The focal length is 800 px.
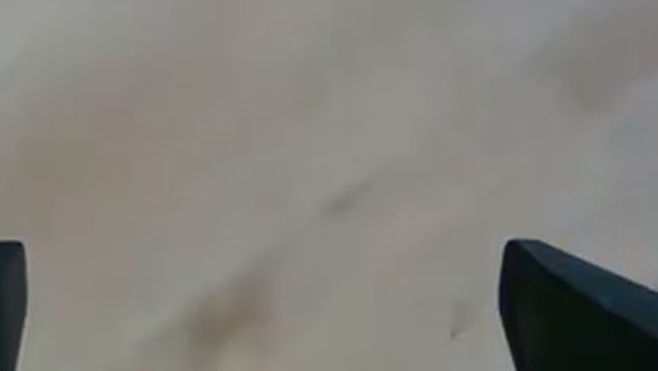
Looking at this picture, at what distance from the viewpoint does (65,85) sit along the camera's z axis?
0.349 m

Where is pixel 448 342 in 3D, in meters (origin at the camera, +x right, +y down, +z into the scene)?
(0.057, 0.078, 0.424)

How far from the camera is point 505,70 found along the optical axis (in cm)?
41.7

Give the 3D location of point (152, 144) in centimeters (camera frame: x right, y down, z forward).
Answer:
(-8.3, -1.9, 36.5)

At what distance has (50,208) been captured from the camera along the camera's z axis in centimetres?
35.3

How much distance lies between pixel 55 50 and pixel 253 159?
0.346 ft

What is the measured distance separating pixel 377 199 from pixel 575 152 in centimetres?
10.7

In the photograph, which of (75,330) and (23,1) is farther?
(75,330)

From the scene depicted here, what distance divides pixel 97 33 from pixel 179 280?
122 mm

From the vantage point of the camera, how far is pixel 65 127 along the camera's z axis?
35.1 cm

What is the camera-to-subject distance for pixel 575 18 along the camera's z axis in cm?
42.5

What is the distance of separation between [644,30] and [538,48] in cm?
6.0

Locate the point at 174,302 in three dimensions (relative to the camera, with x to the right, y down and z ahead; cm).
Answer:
(-7.4, 5.6, 37.7)

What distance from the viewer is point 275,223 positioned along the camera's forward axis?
38.8 cm

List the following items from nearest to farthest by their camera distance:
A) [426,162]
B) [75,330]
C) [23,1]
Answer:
[23,1] → [75,330] → [426,162]

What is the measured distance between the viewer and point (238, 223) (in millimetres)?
382

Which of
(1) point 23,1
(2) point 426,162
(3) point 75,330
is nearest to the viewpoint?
(1) point 23,1

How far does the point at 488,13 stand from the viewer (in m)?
0.410

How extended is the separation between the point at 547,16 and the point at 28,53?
25.6cm

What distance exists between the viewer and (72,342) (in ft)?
1.194

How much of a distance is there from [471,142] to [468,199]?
28 millimetres

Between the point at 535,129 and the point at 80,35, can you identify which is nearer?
the point at 80,35
